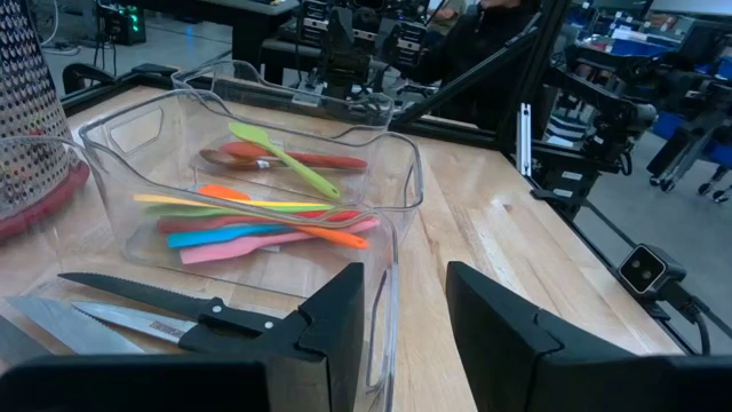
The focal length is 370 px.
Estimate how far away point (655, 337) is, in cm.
35.6
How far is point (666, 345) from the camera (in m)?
0.349
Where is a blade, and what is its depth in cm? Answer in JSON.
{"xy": [85, 335], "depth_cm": 22.6}
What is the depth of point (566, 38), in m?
0.709
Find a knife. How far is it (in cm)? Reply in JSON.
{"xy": [249, 322], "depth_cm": 25.4}
